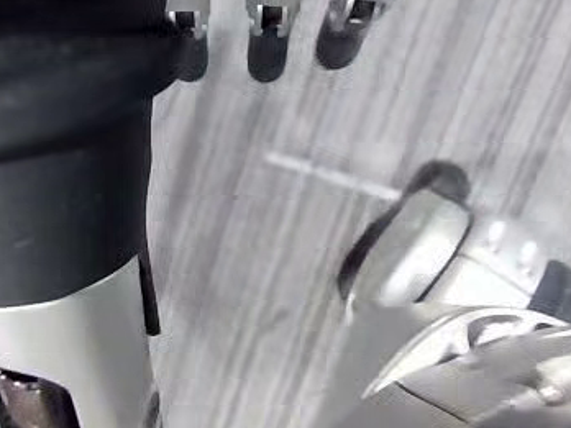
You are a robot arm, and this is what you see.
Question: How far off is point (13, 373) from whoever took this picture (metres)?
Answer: About 0.059 m.

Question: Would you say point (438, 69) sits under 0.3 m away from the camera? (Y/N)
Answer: N.

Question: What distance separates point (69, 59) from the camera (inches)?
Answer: About 1.7 in.

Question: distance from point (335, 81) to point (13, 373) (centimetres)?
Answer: About 57.0 cm.

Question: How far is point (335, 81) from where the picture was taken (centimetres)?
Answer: About 59.3 cm.

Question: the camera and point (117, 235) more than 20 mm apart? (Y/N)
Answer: Y.

